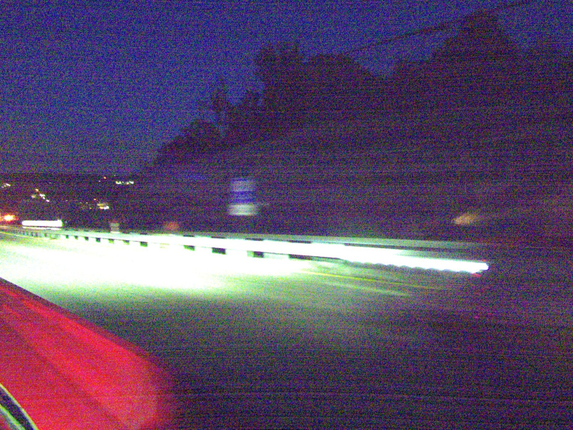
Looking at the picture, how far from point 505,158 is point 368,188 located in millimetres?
18291

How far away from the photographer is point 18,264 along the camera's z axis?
12.3 m

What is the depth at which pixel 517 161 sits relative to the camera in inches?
1732

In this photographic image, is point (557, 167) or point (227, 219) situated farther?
point (227, 219)

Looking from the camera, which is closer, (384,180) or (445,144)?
(445,144)

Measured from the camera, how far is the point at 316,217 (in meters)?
61.4

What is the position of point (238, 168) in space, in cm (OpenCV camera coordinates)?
(-1057, -1004, 7912)

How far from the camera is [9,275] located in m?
9.65

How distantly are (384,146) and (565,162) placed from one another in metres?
27.8

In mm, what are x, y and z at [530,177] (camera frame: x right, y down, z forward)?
(28588, -4286, 42391)

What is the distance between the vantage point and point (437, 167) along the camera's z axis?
49.1 meters

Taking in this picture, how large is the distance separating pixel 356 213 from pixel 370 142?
18051 millimetres

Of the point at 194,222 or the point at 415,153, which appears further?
the point at 194,222

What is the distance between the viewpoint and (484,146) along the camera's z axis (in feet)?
151

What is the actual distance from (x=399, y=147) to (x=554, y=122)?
62.4 ft

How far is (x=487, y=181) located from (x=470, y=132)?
42.5 feet

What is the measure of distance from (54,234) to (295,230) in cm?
3767

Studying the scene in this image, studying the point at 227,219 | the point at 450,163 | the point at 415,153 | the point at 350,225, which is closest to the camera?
the point at 450,163

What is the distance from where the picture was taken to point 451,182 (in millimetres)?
47831

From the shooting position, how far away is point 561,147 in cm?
4120

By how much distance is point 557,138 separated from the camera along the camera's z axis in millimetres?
41538

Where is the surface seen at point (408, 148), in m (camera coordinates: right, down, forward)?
(18.29, -9.62, 53.90)

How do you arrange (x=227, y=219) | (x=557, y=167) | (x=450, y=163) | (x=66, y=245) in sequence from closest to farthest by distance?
(x=66, y=245) < (x=557, y=167) < (x=450, y=163) < (x=227, y=219)
